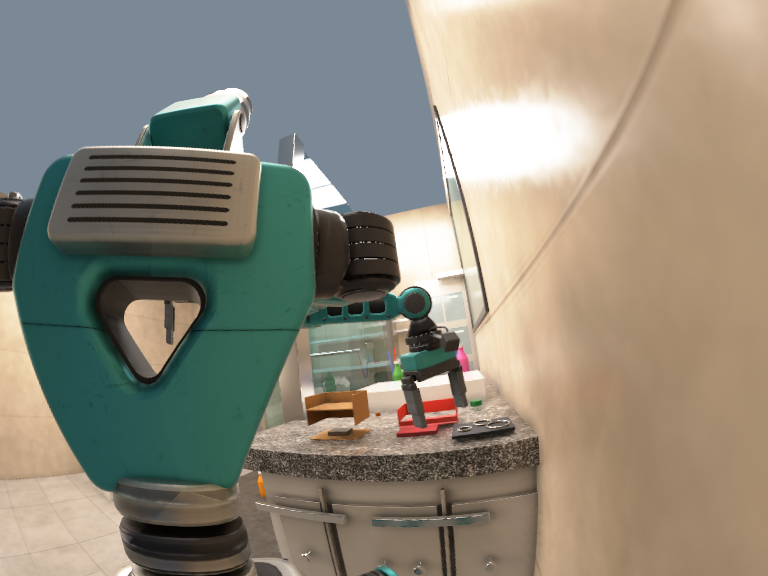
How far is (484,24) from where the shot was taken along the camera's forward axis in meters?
0.258

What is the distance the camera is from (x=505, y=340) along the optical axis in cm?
75.5

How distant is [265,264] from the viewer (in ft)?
0.757

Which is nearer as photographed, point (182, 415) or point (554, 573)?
point (182, 415)

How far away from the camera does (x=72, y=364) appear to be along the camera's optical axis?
0.416 feet

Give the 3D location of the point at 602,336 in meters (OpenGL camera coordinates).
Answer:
(0.183, -0.041, -0.200)

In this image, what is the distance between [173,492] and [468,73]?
2.284 ft

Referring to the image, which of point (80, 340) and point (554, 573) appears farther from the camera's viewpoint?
point (554, 573)

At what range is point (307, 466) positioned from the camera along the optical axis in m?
0.543

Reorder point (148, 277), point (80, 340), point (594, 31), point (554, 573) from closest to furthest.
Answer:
point (594, 31)
point (80, 340)
point (148, 277)
point (554, 573)

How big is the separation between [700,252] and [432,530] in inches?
25.38

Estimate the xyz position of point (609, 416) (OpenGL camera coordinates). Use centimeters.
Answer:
(19.2, -10.9, -18.5)

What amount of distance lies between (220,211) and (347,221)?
15.3 centimetres

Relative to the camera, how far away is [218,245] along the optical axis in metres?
0.191

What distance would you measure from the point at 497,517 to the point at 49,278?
29.32 inches

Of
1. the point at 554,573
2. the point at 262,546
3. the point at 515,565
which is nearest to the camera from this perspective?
the point at 554,573

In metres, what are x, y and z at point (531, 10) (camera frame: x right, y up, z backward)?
(0.121, 0.228, -0.146)

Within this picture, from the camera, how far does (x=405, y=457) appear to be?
19.69 inches

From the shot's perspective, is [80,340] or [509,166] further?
[509,166]

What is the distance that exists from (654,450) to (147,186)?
0.400 metres

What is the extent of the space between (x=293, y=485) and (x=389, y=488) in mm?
235

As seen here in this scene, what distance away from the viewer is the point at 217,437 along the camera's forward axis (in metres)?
0.174

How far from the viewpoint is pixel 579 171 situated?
0.620 feet
